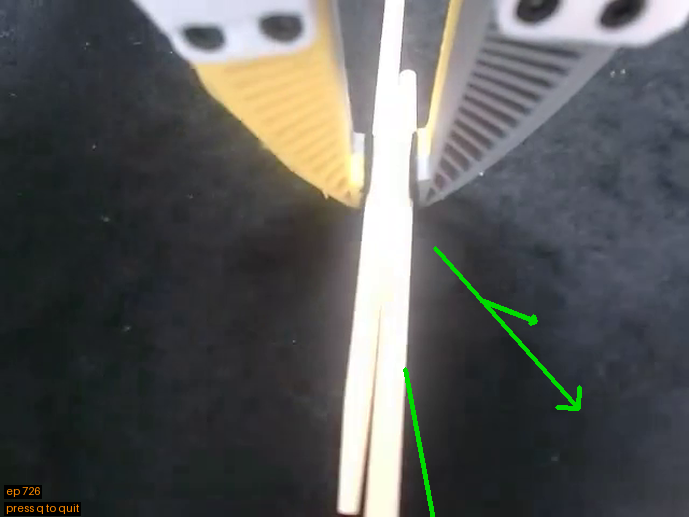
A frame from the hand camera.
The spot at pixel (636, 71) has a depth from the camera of 13.6 centimeters.
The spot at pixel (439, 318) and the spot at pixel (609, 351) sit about 3.6 centimeters from each other.
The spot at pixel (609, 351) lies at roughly 10.3 centimeters from the camera.
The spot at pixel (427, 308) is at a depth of 10.8 centimeters.
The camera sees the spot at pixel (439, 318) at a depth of 10.7 centimeters.
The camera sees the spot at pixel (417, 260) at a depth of 11.3 centimeters.
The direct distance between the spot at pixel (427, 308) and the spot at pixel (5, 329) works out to 9.3 centimeters.
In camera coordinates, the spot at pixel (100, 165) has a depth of 12.7 centimeters.
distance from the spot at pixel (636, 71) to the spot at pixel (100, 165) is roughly 14.7 centimeters
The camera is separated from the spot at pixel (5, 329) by 10.8 centimeters.
